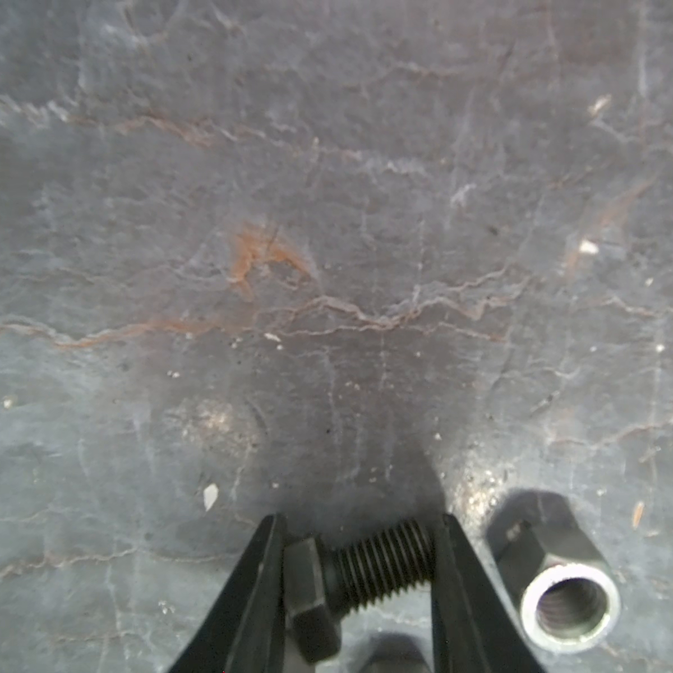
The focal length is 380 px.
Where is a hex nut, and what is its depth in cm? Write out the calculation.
Position in the image: (554, 568)
Endpoints: (515, 603), (606, 563)
Size in the image = √((606 − 515)² + (603 − 563)²) = 99 px
True size ≈ 2.4 cm
Distance = focal length × true size / size in the image = 380 × 2.4 / 99 = 9.2 cm
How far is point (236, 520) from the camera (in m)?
0.098
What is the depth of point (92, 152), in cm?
8.2
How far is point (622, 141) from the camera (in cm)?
8.2
